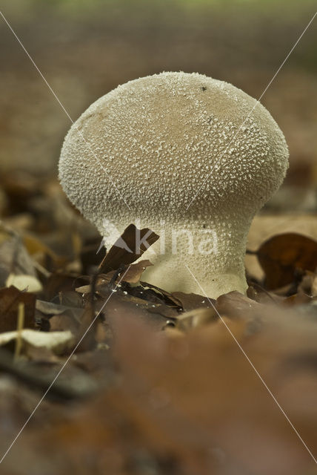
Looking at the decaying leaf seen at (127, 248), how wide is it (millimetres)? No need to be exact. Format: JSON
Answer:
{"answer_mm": 9}
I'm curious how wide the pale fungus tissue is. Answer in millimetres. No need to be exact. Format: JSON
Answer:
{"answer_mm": 70}
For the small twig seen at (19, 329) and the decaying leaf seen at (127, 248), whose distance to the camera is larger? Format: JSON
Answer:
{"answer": "decaying leaf"}
